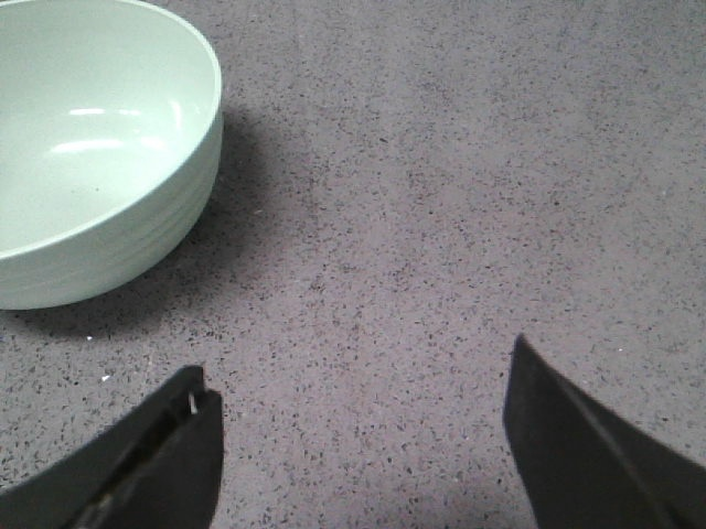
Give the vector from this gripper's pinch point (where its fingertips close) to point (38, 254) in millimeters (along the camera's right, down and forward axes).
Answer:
(-124, -31, 96)

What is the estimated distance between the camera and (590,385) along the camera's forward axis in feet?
0.923

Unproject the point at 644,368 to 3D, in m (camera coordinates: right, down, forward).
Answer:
(0.155, 0.061, 0.287)

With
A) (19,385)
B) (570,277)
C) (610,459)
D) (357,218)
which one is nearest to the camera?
(610,459)

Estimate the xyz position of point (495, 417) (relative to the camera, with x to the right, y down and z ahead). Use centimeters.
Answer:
(7.3, 8.2, 27.2)

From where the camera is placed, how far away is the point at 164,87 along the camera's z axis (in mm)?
341

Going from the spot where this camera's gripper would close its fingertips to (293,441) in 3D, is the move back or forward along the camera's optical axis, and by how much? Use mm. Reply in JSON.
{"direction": "forward", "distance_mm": 147}

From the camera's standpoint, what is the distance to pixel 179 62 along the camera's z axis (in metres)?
0.320

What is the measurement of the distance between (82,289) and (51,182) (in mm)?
135

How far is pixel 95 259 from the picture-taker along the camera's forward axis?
0.234 metres

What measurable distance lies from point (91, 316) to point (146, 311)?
1.17 inches

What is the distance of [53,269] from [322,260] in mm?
147

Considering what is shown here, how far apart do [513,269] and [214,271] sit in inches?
6.99

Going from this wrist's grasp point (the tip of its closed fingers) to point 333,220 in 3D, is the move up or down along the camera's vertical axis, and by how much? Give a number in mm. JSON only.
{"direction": "up", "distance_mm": 52}

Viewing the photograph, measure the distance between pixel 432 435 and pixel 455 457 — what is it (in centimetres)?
1.4

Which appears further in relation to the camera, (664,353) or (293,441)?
(664,353)

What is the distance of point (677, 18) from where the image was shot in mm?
487

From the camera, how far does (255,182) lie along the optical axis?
365 millimetres

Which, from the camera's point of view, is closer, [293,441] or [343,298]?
[293,441]

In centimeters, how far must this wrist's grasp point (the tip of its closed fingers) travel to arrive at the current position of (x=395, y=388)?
16.9

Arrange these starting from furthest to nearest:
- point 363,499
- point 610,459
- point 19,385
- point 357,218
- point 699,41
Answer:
point 699,41 > point 357,218 > point 19,385 > point 363,499 > point 610,459

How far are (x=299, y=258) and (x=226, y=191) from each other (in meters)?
0.075

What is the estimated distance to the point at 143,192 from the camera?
0.743 feet

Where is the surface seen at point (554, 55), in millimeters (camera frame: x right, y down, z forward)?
(169, -162, 453)

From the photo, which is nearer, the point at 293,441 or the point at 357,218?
the point at 293,441

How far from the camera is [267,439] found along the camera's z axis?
0.868ft

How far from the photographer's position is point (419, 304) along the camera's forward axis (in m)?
0.309
